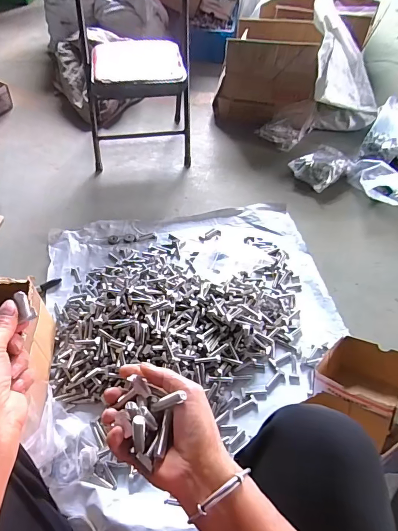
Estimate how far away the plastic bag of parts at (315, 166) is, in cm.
115.6
